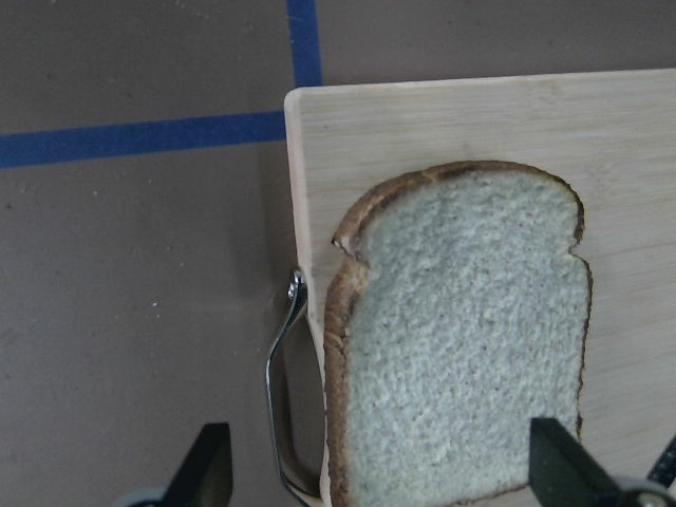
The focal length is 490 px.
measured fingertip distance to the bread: 55 millimetres
